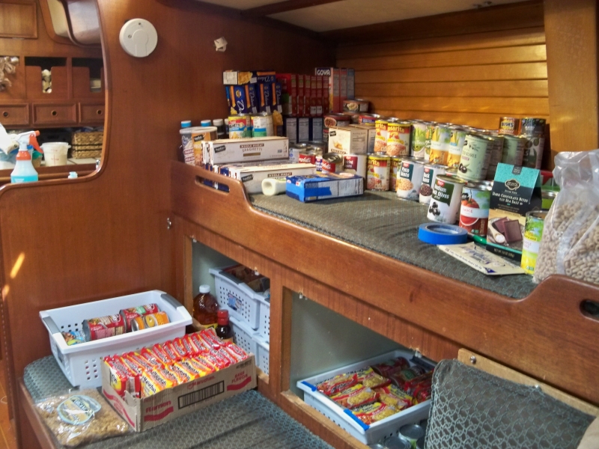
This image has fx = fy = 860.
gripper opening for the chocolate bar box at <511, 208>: 0.1 meters
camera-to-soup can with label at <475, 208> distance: 1.7 meters
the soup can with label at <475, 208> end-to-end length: 0.1 meters
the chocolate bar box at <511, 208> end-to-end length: 0.2 meters
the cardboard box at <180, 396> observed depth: 2.0 meters
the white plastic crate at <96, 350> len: 0.4 meters
